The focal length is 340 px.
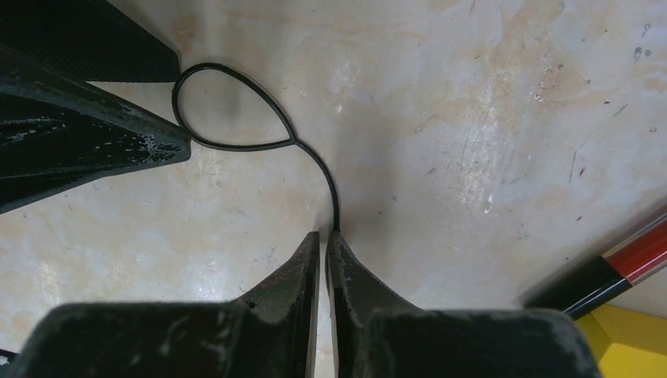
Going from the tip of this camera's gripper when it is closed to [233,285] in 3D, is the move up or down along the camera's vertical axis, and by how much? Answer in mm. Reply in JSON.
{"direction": "down", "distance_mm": 27}

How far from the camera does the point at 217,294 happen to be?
0.572 ft

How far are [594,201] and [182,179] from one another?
170 millimetres

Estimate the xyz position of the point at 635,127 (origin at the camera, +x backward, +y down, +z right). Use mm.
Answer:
(-116, -22, 104)

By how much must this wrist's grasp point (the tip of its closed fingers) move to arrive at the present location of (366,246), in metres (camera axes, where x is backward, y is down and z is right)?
(-0.001, 0.004, 0.018)

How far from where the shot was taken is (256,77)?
0.436 feet

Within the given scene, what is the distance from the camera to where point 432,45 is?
0.388ft

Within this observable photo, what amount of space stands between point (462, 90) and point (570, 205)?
0.200 ft

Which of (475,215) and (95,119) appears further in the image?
(475,215)

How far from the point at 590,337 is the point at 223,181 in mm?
160

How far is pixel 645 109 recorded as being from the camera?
0.114m

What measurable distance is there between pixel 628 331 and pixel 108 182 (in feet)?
0.748

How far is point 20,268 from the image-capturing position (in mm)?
194

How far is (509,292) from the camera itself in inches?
5.72

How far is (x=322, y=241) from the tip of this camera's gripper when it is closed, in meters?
0.004

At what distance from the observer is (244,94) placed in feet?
0.446

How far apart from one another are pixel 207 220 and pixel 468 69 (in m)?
0.128

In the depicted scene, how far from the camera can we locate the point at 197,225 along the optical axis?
0.162 meters

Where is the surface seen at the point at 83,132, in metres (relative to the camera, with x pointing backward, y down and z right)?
(-0.093, -0.016, -0.069)

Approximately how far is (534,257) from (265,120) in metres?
0.123

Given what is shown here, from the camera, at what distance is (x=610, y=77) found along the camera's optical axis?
0.368 feet

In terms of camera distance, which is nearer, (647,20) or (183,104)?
(647,20)

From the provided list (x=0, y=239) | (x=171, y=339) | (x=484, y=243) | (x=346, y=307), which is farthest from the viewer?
(x=0, y=239)

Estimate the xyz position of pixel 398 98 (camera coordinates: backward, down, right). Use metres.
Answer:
(-0.126, -0.035, 0.024)

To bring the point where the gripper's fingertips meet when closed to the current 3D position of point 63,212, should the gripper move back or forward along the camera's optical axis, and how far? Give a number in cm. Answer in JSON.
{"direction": "forward", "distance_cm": 2.5}

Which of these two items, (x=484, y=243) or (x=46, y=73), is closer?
(x=46, y=73)

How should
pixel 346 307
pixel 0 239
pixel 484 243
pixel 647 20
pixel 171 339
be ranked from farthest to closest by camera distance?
pixel 0 239 > pixel 484 243 > pixel 647 20 > pixel 346 307 > pixel 171 339
